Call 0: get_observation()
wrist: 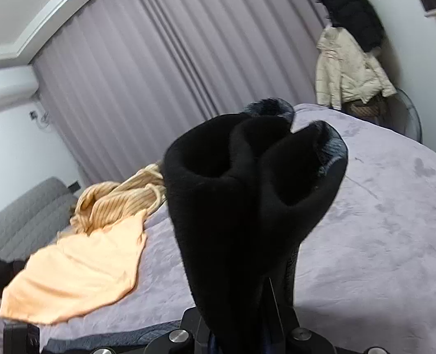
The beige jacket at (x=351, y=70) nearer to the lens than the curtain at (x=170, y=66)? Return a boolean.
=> true
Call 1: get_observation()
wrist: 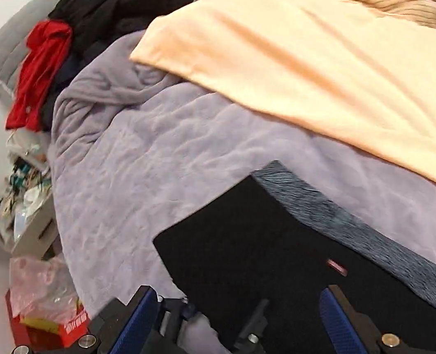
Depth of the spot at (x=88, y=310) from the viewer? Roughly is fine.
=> around 0.3 m
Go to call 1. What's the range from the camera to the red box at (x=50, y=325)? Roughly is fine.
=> around 0.7 m
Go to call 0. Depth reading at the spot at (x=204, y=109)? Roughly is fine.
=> around 1.9 m
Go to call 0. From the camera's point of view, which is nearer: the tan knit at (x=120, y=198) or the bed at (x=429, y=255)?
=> the bed
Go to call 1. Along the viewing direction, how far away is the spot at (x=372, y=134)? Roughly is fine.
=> around 0.3 m
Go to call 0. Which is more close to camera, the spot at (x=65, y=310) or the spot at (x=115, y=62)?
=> the spot at (x=65, y=310)
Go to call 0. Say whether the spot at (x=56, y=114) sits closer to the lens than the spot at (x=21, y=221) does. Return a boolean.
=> false
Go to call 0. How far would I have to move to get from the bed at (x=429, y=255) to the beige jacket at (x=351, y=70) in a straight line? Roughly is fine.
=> around 1.7 m
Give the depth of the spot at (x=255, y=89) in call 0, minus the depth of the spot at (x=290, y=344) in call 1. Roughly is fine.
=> 1.6 m
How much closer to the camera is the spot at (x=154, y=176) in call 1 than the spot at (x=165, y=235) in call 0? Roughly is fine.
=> 0.2 m
